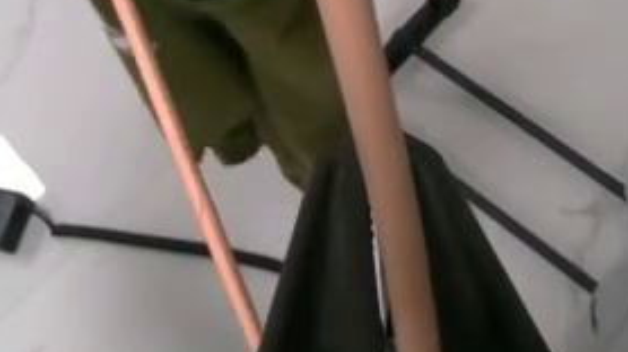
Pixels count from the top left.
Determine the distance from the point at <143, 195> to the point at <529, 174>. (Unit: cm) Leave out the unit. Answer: 61.4
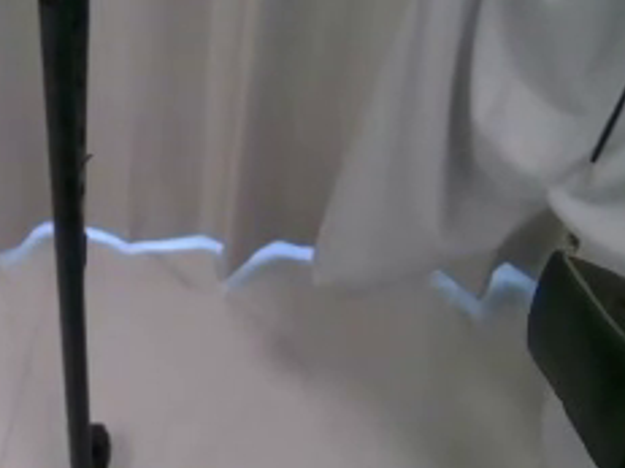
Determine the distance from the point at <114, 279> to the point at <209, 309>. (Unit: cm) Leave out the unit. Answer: 18.0
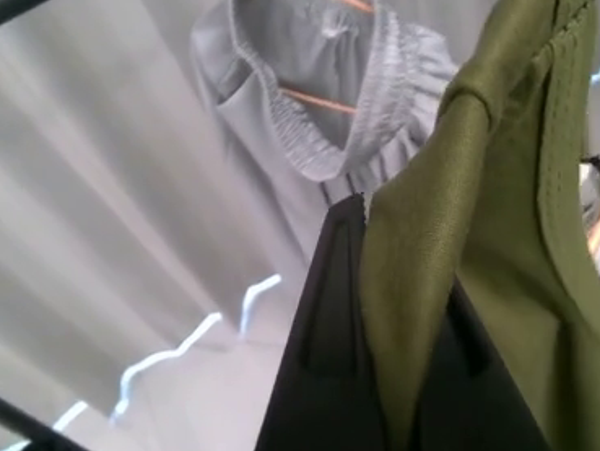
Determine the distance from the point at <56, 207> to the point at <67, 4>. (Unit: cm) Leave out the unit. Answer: 41.6
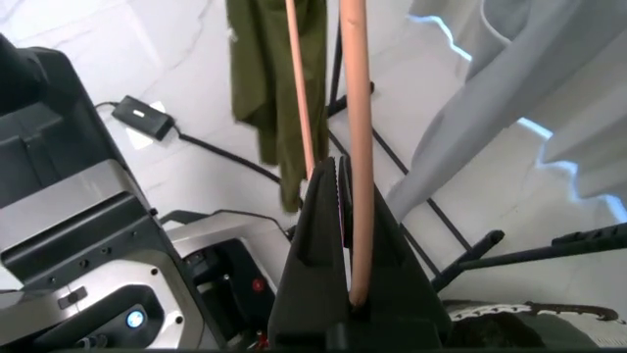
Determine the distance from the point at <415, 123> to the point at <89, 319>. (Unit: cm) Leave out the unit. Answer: 117.6
